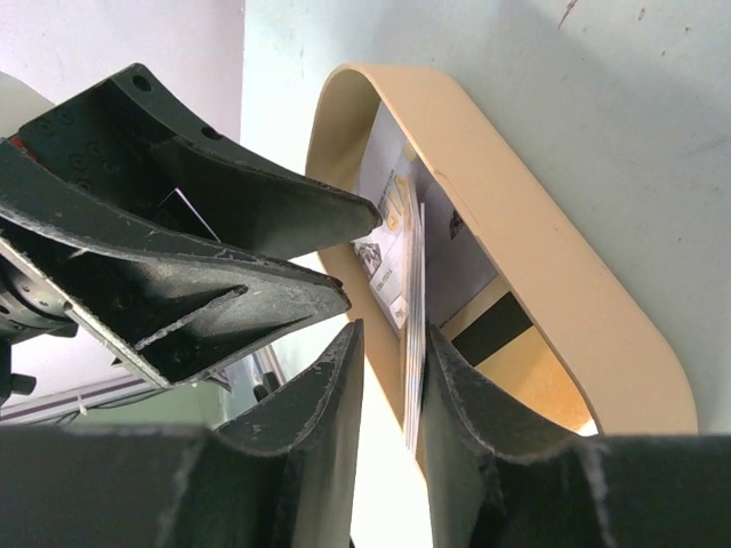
<question>Which of these is closer to the viewer: the spot at <386, 469> or the spot at <254, 308>?</question>
<answer>Pretty sure it's the spot at <254, 308>.</answer>
<question>Need the camera-distance difference: the spot at <214, 219> minus the spot at <291, 482>. [cm]</question>
<answer>That's about 18.0 cm.</answer>
<question>The spot at <254, 308> is how far from the spot at <696, 440> (cm)?</question>
<answer>Roughly 16.2 cm in a straight line.</answer>
<question>Depth of the spot at <464, 113> from the viewer (cm)?</question>
<answer>17.3 cm, roughly.</answer>
<question>Please report the distance between the lens and the spot at <696, 440>. [cm]</question>
<answer>Roughly 3.1 cm.</answer>
<question>depth from camera for the spot at <209, 293>
[cm]</question>
<answer>About 17.9 cm.</answer>
